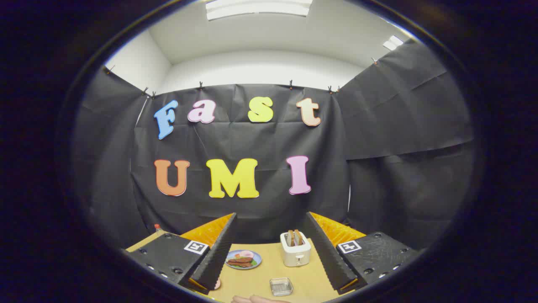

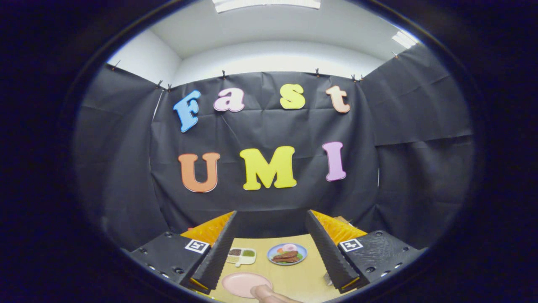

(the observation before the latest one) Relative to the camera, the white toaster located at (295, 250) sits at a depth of 433 millimetres.
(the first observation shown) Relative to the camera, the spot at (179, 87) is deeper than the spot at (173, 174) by 144 millimetres.
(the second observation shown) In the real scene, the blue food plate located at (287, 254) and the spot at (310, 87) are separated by 1272 millimetres, point to point.
